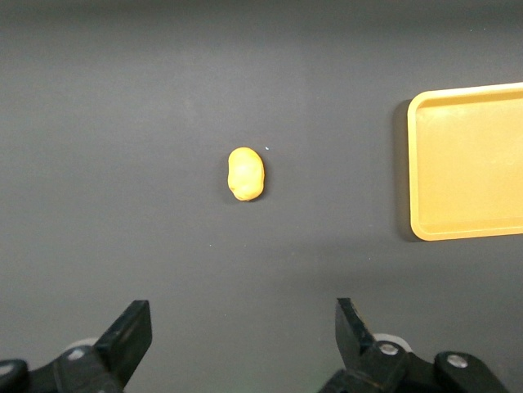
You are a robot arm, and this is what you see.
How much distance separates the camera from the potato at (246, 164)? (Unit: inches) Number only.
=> 21.6
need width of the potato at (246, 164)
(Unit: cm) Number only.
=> 6.2
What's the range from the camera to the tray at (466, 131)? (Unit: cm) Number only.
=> 57.0
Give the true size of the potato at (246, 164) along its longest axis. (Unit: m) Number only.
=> 0.093
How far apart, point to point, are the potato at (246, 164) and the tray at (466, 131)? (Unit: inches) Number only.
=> 15.9
